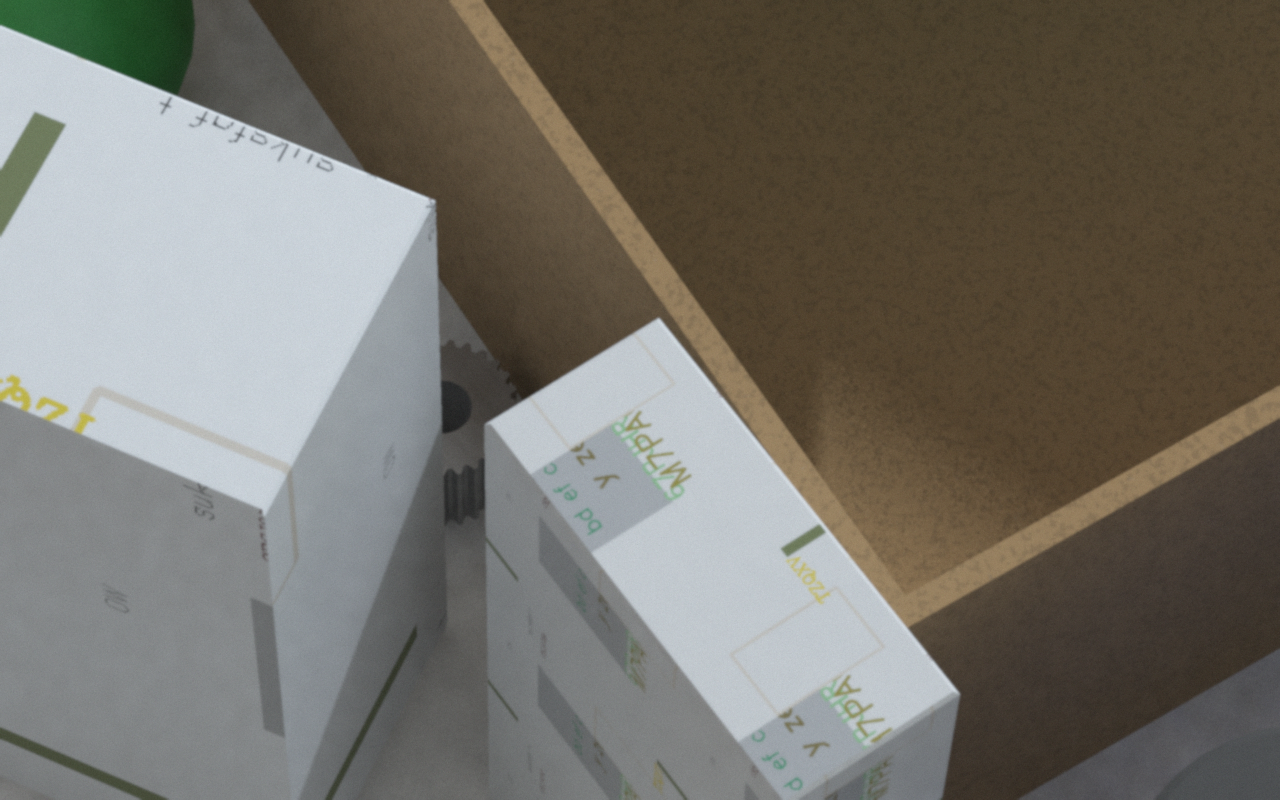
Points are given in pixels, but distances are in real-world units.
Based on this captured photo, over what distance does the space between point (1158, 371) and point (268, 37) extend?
0.20 meters

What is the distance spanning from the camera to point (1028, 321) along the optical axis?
1133 millimetres

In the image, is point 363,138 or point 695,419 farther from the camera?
point 363,138

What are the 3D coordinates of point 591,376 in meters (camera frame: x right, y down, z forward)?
(-0.008, -0.004, 0.944)

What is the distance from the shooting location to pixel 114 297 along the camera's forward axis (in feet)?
3.07

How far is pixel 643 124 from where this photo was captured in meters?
1.15

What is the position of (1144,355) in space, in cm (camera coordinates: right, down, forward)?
(10.6, -0.9, 113.0)

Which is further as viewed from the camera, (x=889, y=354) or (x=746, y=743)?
(x=889, y=354)

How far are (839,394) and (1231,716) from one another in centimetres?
10.6

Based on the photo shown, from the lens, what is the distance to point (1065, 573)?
3.261ft

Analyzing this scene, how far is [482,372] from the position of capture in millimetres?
1102

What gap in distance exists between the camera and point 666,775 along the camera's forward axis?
959 mm

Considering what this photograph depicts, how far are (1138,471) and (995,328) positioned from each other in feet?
0.49

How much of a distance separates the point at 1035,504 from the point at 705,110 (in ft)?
0.38

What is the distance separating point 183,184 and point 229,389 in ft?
0.14

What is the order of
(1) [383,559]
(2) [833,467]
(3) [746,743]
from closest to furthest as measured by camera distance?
1. (3) [746,743]
2. (1) [383,559]
3. (2) [833,467]

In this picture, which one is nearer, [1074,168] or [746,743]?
[746,743]

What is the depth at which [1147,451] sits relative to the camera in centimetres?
111.9

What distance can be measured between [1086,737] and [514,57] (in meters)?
0.18

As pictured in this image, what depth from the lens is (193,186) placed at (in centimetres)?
94.7

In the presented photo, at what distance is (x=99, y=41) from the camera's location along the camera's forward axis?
1.10 metres

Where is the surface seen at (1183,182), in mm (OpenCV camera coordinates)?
(116, -46, 1149)

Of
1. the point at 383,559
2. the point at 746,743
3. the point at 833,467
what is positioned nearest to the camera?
the point at 746,743
